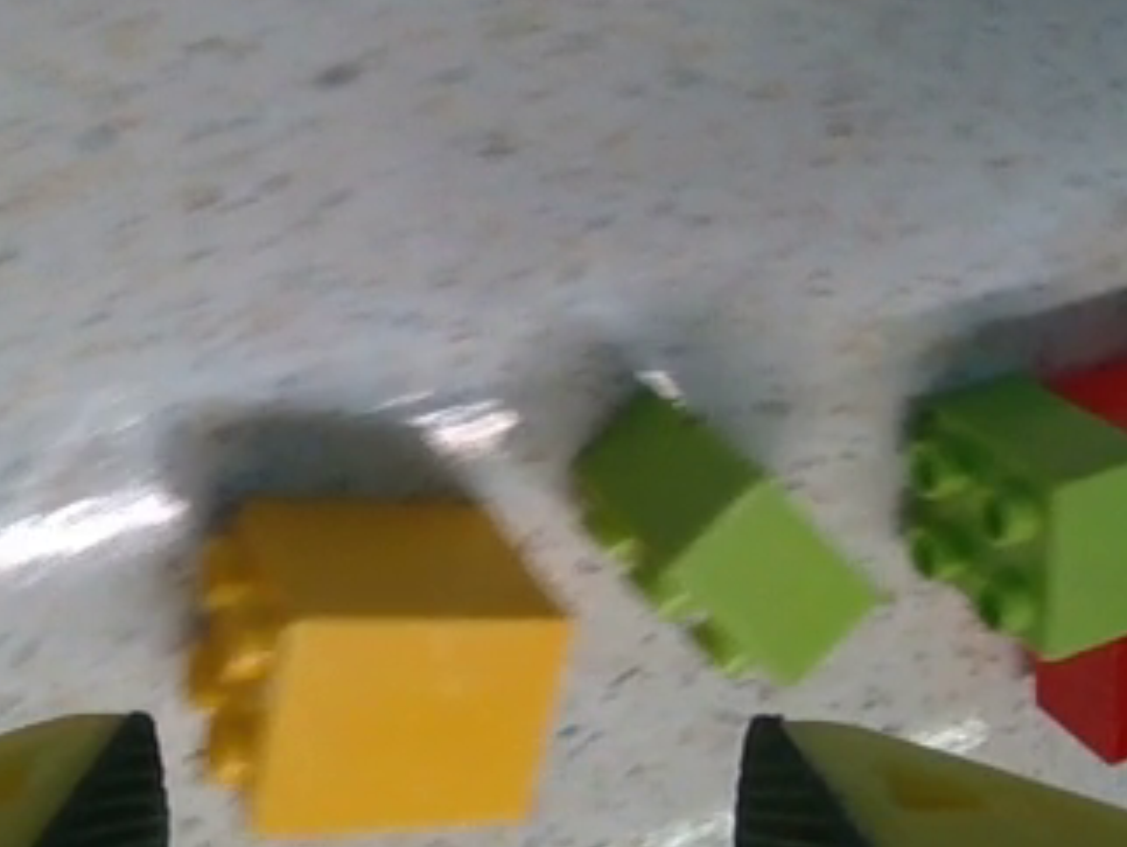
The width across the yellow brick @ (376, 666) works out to 5 centimetres.
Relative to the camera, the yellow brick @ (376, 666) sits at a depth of 17 centimetres.
